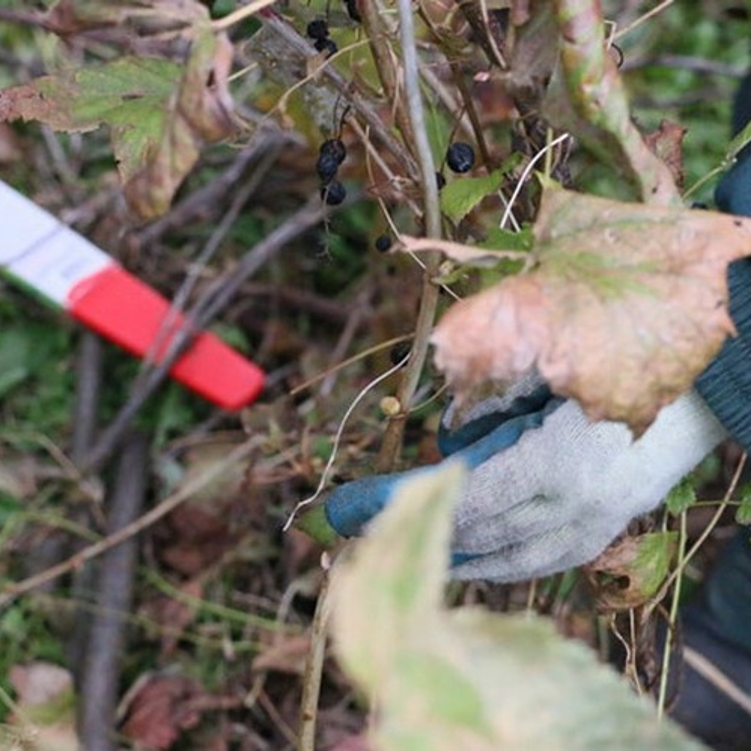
A string stretched from the green leaf at 140,112 to the surface at 699,626 would measure 0.6 metres.
From the thin twig at 110,539 to the surface at 671,479 it is 0.4 metres.
From the viewpoint of this photo, the green leaf at 140,112 is 0.9 metres away.
Measured from the camera, the closer of the white knit glove at 572,488 and the thin twig at 110,539 is the white knit glove.
The depth of the surface at 671,479 is 1.0 metres.
From where the picture was taken, the surface at 699,626 is about 1.3 metres away.
